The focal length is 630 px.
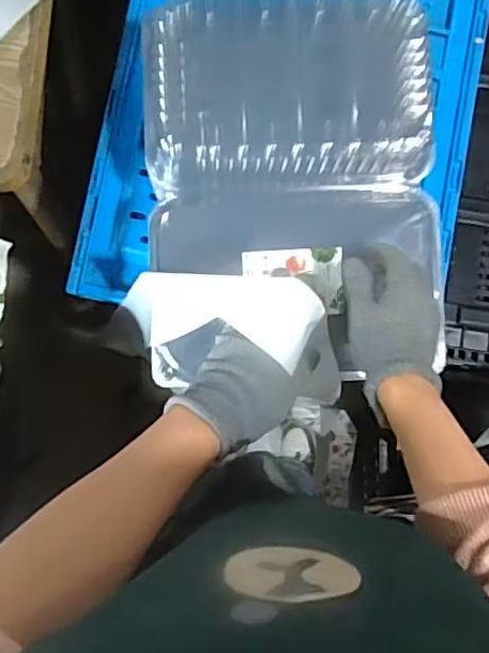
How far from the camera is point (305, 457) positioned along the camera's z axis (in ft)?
4.13

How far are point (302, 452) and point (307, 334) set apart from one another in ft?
2.57

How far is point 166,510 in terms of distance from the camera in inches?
16.57

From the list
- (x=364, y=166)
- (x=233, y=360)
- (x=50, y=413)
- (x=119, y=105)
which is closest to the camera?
(x=233, y=360)

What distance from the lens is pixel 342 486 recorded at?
1.27m

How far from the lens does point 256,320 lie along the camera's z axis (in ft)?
1.71

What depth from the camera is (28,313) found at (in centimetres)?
124.5

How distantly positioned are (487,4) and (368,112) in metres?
0.30

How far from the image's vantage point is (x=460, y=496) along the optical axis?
0.40 m

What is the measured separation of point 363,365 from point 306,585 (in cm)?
22.1

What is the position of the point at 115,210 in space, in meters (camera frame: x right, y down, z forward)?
(-0.139, -0.125, 0.676)

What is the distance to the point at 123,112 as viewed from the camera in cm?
67.5

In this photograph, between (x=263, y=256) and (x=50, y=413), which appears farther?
(x=50, y=413)

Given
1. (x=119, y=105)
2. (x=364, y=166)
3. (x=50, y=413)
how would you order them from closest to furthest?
1. (x=364, y=166)
2. (x=119, y=105)
3. (x=50, y=413)

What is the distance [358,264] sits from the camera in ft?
1.73

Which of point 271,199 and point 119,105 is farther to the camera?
point 119,105

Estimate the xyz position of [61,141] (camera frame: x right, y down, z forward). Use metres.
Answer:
(-0.370, -0.373, 1.265)

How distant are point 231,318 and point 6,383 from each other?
851mm

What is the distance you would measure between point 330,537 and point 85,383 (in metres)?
1.04

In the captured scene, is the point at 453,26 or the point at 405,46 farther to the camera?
the point at 453,26

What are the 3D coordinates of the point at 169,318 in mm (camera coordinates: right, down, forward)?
(-66, -7, 557)

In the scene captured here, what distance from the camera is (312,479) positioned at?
49.81 inches

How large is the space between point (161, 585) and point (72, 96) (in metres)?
1.18
